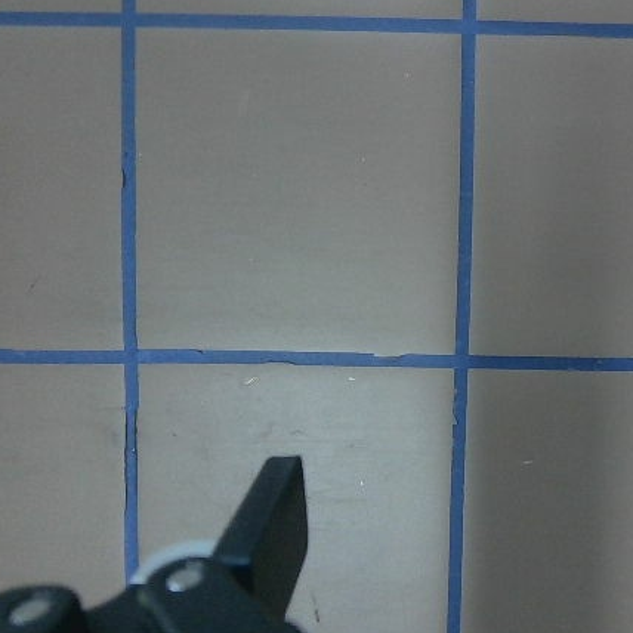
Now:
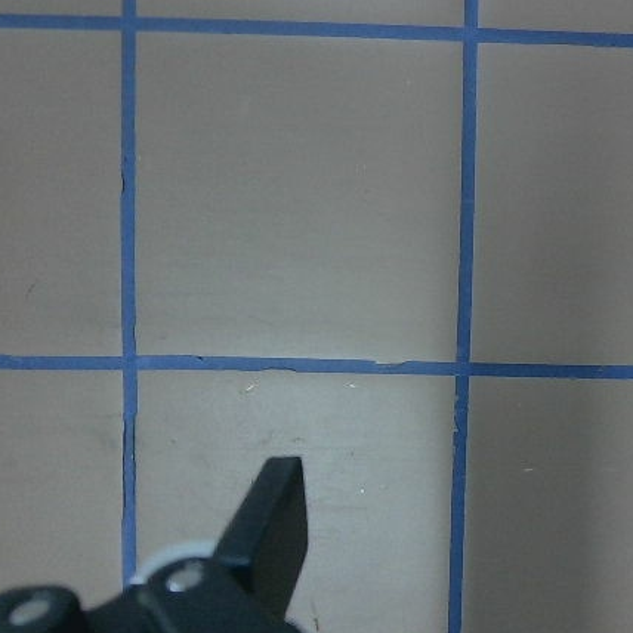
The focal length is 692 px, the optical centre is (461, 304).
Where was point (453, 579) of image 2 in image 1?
[453, 571]
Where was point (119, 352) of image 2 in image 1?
[120, 346]
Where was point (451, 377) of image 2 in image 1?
[450, 370]
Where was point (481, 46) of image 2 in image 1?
[479, 38]
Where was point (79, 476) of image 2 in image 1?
[82, 469]
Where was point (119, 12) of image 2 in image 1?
[118, 9]
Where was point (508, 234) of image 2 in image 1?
[506, 226]
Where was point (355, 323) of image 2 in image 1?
[354, 316]
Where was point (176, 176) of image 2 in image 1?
[176, 171]
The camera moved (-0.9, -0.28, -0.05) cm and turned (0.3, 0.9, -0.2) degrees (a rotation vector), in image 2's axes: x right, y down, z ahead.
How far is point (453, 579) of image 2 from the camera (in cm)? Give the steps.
Same point in image 1: (453, 571)
Lens distortion: small
With the camera's turn undone = (453, 571) rotated by (-0.3, -0.9, 0.2) degrees = (441, 575)
Disparity in x = 441 - 453 = -12 px
Pixels from centre = 441 - 461 = -20 px
Depth = (focal length * move right - pixels from centre * move ahead) / disparity = (692 * (-0.9) - (-20) * (-0.05)) / (-12) = (-622.8 - 1) / (-12) = -623.8 / (-12) = 52.0 cm
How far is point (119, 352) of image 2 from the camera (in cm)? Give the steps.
Same point in image 1: (120, 346)
Lens distortion: small
With the camera's turn undone = (120, 346) rotated by (-0.3, -0.9, 0.2) degrees = (106, 349)
Disparity in x = 106 - 119 = -13 px
Pixels from centre = 106 - 461 = -355 px
Depth = (focal length * move right - pixels from centre * move ahead) / disparity = (692 * (-0.9) - (-355) * (-0.05)) / (-13) = (-622.8 - 17.75) / (-13) = -640.55 / (-13) = 49.3 cm
